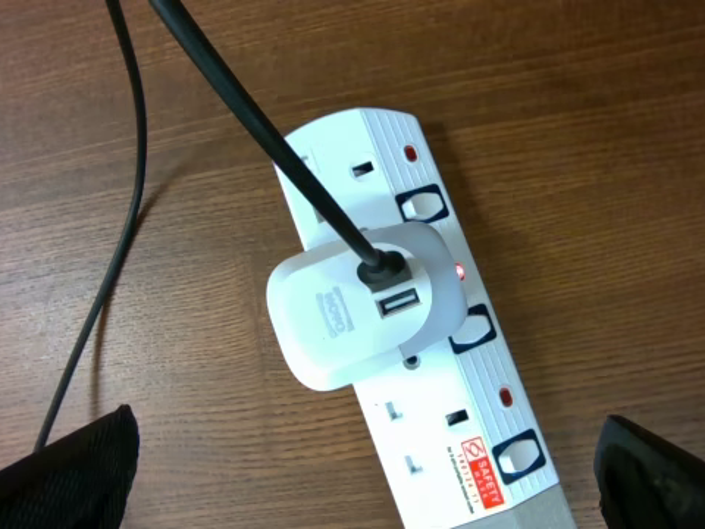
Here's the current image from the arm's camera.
Measure the gap from the fingertips to the white power strip. I need it in centimeters. No need to be exact. Answer: 10
Gripper aimed at the white adapter near (x=350, y=329), within 2.8cm? Answer: yep
What is the projected distance from the fingertips to the white adapter near (x=350, y=329) along the approach direction (centimeters)? No need to be exact. Answer: 7
